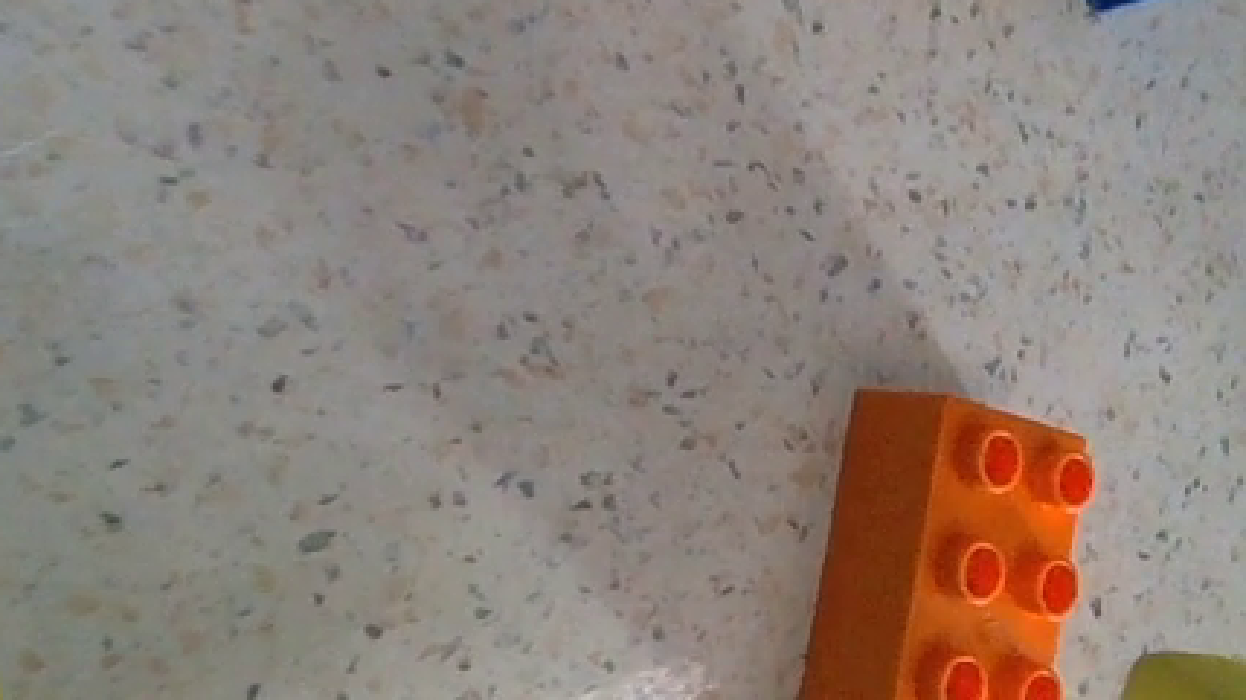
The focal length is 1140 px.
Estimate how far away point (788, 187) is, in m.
0.175
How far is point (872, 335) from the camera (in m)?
0.181
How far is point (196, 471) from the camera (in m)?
0.135
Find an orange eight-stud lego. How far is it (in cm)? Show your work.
Location: (954, 620)
Edge pixels: (815, 607), (1060, 642)
Size in the image = √((1060 − 815)² + (642 − 607)²) = 247 px
Real size ≈ 3.7 cm
Depth = focal length × real size ÷ size in the image = 1140 × 3.7 ÷ 247 = 17.1 cm
